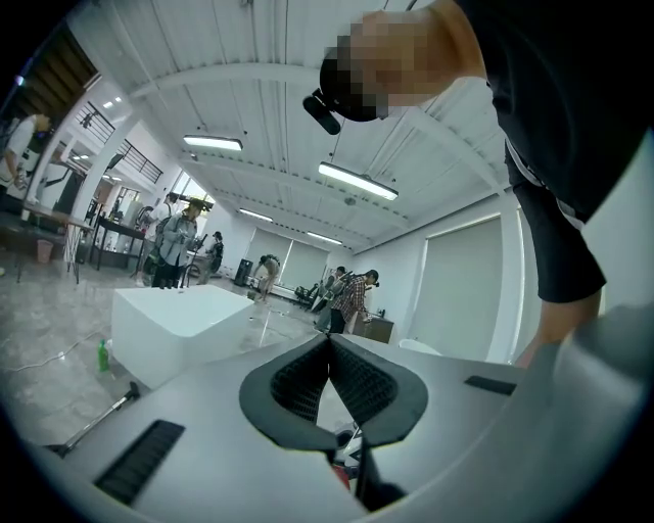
Query: What's the length of the vector from the spot at column 253, row 239 to the spot at column 452, row 324? Give it in meters.
Result: 5.32
Query: Taking 0.7 meters as the threshold, is the spot at column 405, row 147 beyond it from the camera?
Result: Yes
Query: Distance to the spot at column 253, row 239 exceeds distance to the spot at column 452, row 324 by how much? Give it in meters.
Result: 2.84
Query: distance camera the spot at column 387, row 288
Give it in meters.
Result: 3.57
Query: The spot at column 200, row 193 or the spot at column 237, row 182, which one's closer?
Result: spot at column 237, row 182
Query: In this picture, how far from the camera is the spot at column 292, row 239? Give it in meters.
Result: 4.94
Query: The spot at column 387, row 288 is how far from the spot at column 200, row 193? Give it in meters.
Result: 6.37
Query: how far is the spot at column 237, row 182 from the spot at column 292, row 239 in real life
Give it in meters.
Result: 2.35
